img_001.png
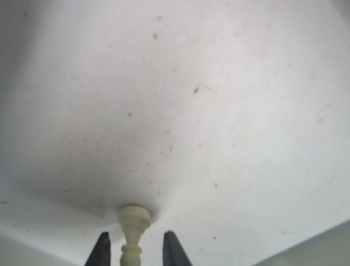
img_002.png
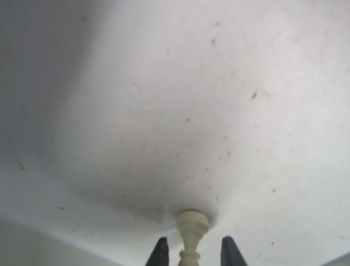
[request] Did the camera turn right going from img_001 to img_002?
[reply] No.
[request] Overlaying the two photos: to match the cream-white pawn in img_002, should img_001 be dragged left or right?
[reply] Right.
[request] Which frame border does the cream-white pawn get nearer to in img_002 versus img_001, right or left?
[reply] Right.
